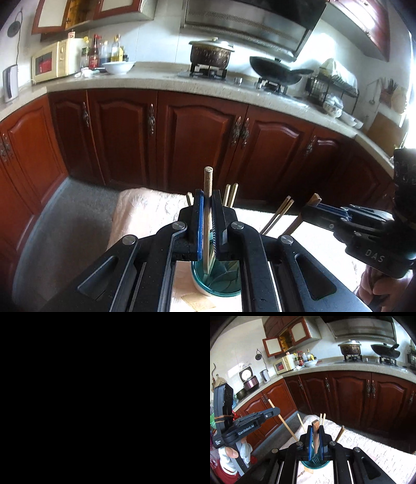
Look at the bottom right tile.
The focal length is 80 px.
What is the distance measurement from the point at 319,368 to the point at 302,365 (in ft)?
1.838

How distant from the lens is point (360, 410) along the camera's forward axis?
0.693m

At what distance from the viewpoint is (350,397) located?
69.4 cm

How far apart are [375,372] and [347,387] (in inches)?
11.80

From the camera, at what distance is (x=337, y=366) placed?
1.854 feet

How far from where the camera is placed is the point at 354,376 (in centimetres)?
54.2

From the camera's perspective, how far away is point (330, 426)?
0.398 meters

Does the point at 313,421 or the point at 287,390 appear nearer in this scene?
the point at 313,421

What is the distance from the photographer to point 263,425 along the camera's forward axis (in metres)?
1.061

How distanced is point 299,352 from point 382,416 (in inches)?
54.69

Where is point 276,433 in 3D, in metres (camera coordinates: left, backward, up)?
(0.678, -1.269, -0.450)

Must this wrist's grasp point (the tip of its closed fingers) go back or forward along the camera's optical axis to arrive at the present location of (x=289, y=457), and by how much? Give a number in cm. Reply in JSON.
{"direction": "back", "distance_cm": 7.0}

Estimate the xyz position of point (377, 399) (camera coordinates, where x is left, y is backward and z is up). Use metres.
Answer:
(-0.537, -0.513, 0.072)

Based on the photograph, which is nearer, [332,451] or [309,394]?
[332,451]

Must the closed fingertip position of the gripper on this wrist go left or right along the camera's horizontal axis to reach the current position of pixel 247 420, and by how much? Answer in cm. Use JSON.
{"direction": "left", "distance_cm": 11.5}

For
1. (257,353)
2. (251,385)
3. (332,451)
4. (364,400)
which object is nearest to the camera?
(332,451)

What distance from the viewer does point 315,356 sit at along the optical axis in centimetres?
118.3

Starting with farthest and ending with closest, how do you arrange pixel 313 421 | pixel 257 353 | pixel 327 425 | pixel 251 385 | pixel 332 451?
pixel 257 353
pixel 251 385
pixel 327 425
pixel 313 421
pixel 332 451

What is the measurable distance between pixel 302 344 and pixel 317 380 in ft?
2.742

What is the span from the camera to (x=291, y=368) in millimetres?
1214

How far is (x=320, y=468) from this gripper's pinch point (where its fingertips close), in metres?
0.171

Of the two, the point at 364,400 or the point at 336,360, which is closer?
the point at 364,400

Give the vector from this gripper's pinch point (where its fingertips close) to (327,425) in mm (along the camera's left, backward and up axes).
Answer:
(-72, -280, -57)

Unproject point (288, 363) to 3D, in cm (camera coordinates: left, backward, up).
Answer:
(44.2, -115.8, 76.0)

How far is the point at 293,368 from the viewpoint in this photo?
4.057ft

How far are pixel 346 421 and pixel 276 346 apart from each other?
167.6 centimetres

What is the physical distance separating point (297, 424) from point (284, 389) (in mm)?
632
